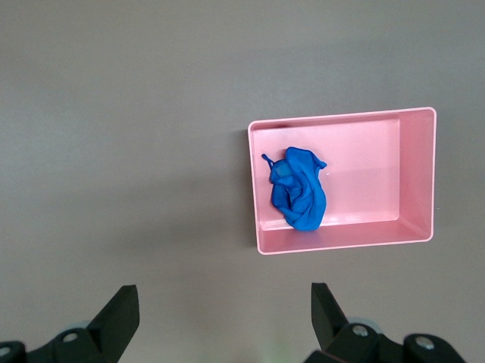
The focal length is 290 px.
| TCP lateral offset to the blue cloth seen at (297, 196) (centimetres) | right by 12.1 |
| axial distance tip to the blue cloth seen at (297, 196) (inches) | 16.6 |
